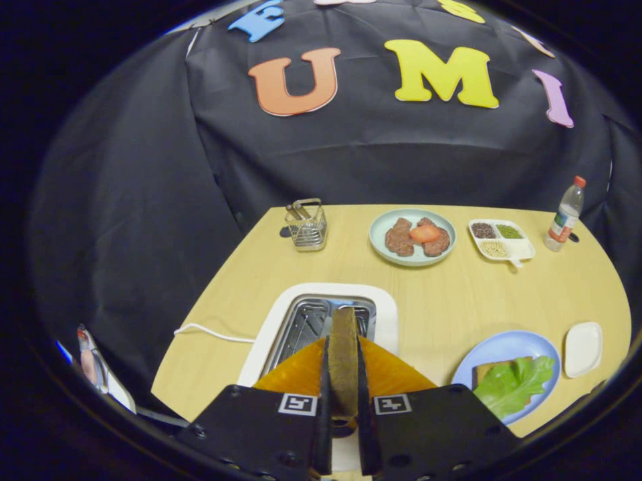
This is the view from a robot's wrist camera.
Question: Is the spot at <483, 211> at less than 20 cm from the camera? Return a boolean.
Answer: False

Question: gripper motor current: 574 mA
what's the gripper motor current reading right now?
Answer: 574 mA

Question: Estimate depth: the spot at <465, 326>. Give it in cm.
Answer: 26.0 cm

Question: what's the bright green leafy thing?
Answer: a lettuce leaf

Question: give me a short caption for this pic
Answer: robot gripper over a table of food

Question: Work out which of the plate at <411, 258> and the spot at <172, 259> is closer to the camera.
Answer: The plate at <411, 258>

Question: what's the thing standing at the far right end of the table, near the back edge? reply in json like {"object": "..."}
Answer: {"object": "bottle"}

